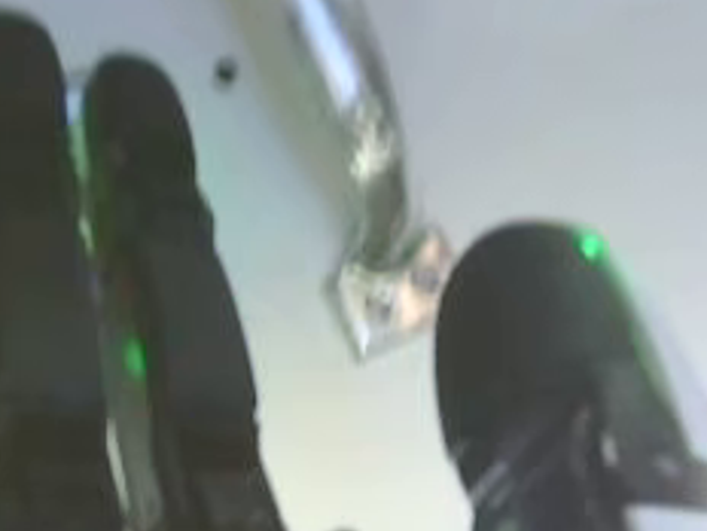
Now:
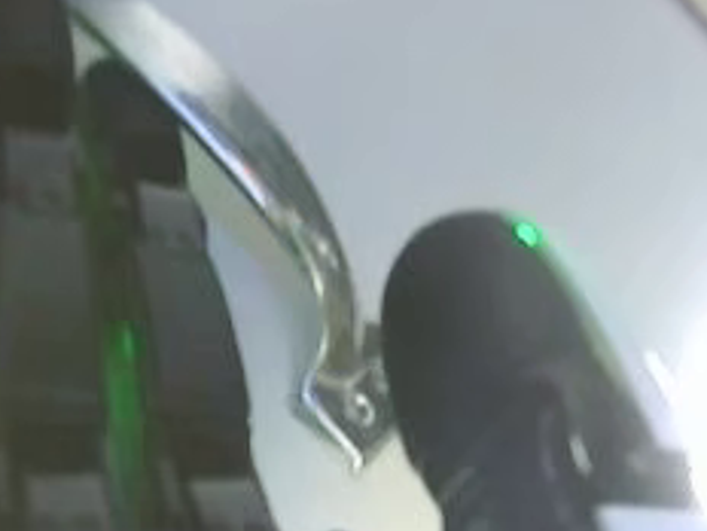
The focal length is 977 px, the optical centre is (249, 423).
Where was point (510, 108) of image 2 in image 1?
out of view
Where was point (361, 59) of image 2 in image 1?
out of view
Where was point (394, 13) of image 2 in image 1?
out of view
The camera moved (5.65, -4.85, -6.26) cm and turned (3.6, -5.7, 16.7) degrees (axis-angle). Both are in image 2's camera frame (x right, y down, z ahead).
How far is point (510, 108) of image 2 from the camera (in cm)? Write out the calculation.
In image 1: out of view, so can't triangulate
Depth: about 30.1 cm
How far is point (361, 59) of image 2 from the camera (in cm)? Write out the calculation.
In image 1: out of view, so can't triangulate
Depth: about 29.5 cm
